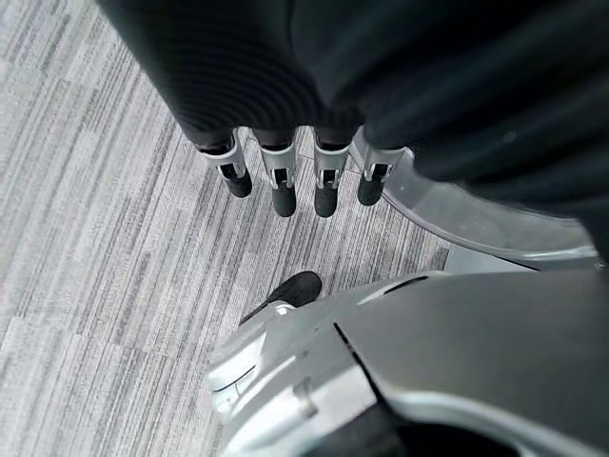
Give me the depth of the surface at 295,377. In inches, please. 3.8 inches
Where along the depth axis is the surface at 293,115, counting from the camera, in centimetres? 8.2 centimetres
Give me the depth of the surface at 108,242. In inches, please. 20.6 inches
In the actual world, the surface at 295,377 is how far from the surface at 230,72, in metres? 0.088 metres
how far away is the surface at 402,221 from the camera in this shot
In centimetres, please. 57.8 centimetres
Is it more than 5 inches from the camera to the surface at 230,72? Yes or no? no
